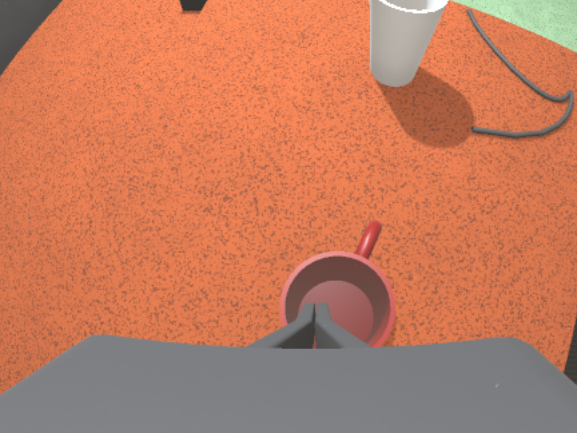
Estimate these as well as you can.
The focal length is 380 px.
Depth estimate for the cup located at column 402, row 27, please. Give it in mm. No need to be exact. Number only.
275
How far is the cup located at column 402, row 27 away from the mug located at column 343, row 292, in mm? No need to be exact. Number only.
224
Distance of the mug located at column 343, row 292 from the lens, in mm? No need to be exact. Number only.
299
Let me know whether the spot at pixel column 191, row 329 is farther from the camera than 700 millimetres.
No.
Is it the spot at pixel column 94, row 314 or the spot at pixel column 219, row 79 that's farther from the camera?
spot at pixel column 219, row 79
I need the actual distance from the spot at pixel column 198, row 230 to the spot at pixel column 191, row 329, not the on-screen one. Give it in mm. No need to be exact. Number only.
87
